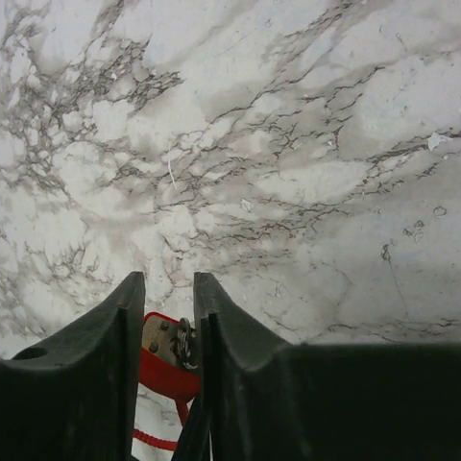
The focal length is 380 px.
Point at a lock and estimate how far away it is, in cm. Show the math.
Position in the image: (169, 351)
Endpoints: (169, 318), (169, 398)
Size in pixels = 398 − 318 = 80 px
Physical size ≈ 3.3 cm
Distance = focal length × physical size ÷ size in pixels = 380 × 3.3 ÷ 80 = 15.7 cm
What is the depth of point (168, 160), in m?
0.326
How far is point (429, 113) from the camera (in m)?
0.198
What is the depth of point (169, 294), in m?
0.342
